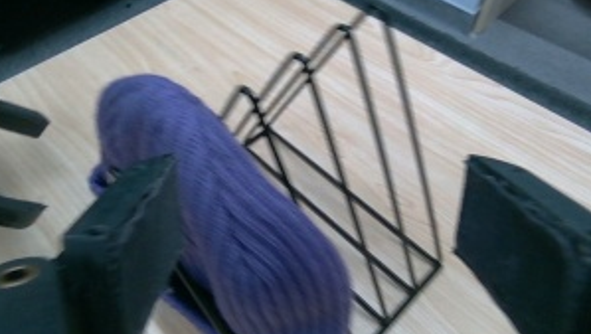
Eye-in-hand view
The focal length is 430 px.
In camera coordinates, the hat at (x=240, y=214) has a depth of 6.1 in.
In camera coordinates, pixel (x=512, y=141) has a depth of 15.8 in.
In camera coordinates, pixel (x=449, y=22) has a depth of 57.7 in.
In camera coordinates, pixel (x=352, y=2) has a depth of 62.8 in.
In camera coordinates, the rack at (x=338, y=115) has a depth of 16.4 in.
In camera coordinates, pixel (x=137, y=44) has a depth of 18.7 in.
